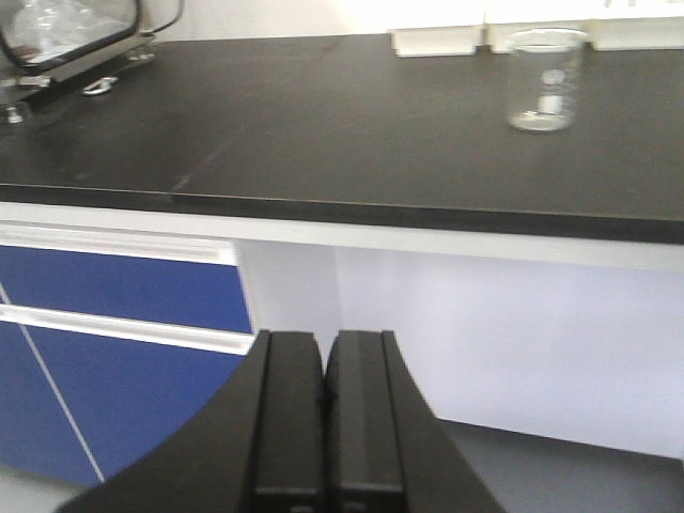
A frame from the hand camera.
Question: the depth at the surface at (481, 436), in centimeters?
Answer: 124.5 cm

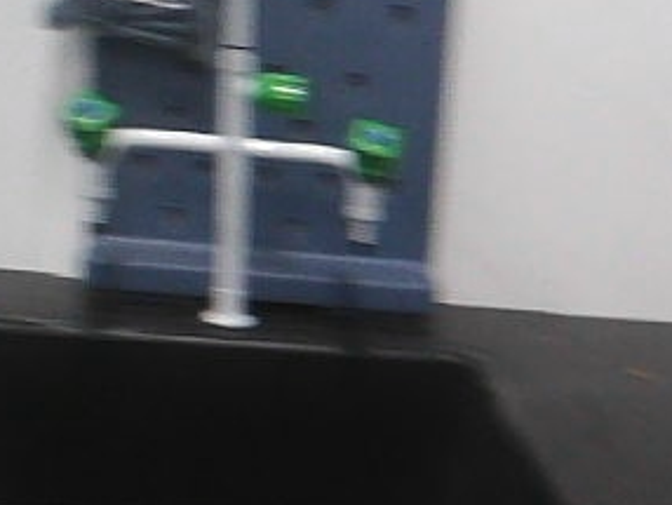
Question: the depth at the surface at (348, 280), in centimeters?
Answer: 130.6 cm

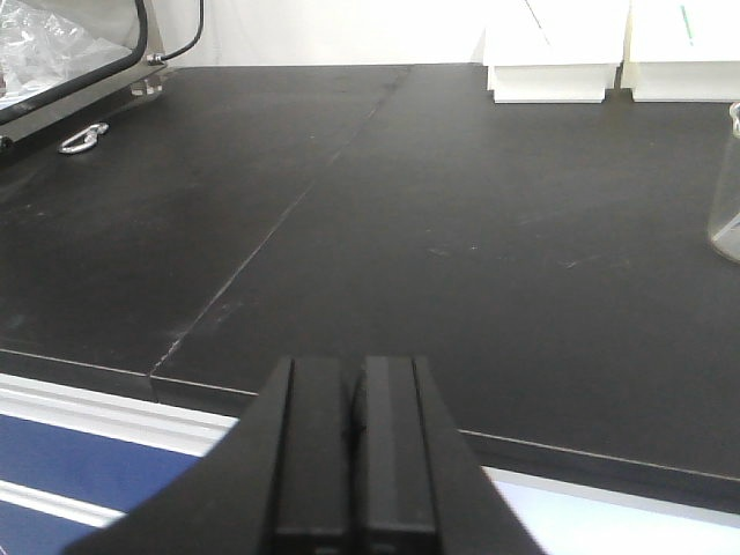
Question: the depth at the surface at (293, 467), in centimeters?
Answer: 8.2 cm

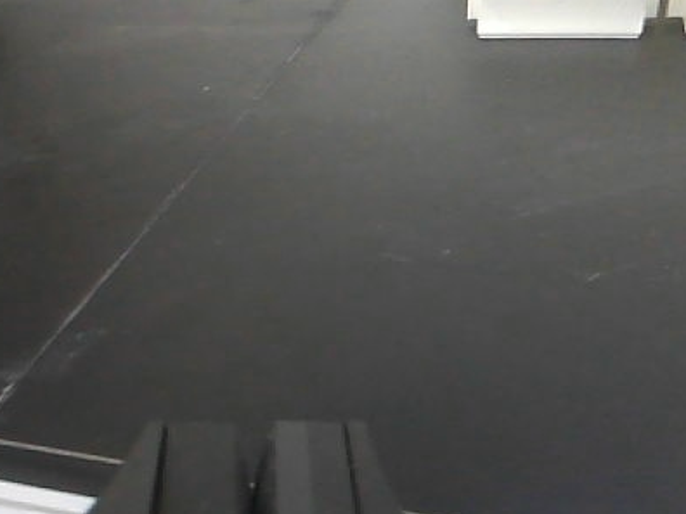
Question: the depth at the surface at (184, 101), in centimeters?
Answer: 67.7 cm

